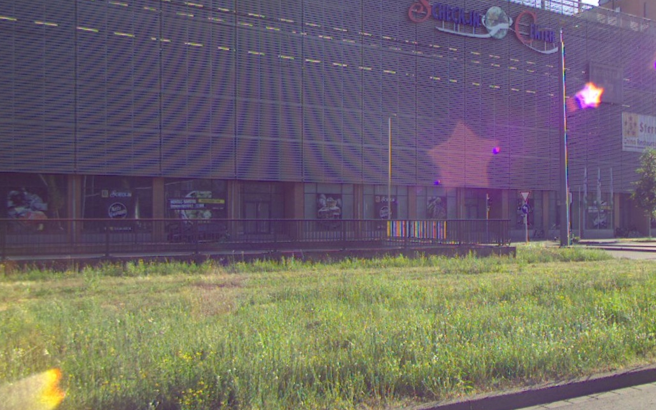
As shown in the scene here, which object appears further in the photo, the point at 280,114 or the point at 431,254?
the point at 280,114

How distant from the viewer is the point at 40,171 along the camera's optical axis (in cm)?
4171

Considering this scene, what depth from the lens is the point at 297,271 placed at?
55.5 ft

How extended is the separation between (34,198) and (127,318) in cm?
3721

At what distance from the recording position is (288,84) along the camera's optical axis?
49123mm

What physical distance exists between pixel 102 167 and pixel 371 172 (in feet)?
69.0

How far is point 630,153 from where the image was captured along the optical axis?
67.6m

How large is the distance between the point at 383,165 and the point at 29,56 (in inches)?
1053

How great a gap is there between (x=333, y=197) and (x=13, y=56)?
78.7 feet

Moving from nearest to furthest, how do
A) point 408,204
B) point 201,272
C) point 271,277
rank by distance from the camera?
point 271,277, point 201,272, point 408,204

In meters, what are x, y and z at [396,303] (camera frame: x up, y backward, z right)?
(-1.56, -10.21, 1.14)

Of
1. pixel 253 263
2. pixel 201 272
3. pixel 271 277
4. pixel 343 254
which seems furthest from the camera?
pixel 343 254

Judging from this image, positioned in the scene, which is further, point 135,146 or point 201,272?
point 135,146

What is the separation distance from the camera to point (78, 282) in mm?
13953

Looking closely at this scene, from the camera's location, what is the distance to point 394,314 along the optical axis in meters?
8.72

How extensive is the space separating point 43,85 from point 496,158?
38.0 meters

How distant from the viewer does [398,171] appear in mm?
53727

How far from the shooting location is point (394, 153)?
53179 millimetres

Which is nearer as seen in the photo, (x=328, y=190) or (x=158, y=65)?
(x=158, y=65)

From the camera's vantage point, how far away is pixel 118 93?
43.7 m

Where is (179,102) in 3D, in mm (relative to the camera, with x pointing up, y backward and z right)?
(6891, -45076, -10406)

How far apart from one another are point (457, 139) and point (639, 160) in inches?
673

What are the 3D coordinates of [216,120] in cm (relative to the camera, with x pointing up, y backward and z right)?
(593, -4653, -812)
